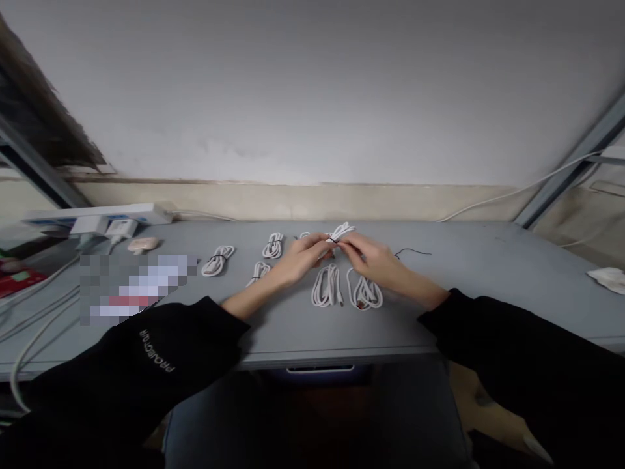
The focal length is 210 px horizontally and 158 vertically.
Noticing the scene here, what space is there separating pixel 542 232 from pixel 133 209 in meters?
1.06

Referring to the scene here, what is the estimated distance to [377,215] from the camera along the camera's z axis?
0.55 meters

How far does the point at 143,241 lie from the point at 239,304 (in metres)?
0.34

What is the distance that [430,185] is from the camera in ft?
1.59

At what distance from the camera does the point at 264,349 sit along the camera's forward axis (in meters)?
0.25

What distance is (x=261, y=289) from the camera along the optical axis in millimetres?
249

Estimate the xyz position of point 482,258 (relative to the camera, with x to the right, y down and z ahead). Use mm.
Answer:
(343, 64, 381)

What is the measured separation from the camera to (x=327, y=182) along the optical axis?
1.611ft

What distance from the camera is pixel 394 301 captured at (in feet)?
0.99

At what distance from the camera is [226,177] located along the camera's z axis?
1.624 feet

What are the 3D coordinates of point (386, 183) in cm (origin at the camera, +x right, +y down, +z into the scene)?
(18.6, -16.6, 49.3)

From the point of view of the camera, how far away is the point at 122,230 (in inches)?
19.09

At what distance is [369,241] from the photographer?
0.858 ft

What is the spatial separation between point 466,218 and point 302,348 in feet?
1.95

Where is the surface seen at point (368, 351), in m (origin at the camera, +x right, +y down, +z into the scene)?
(0.064, 0.176, 0.228)

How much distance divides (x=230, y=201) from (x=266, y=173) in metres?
0.13
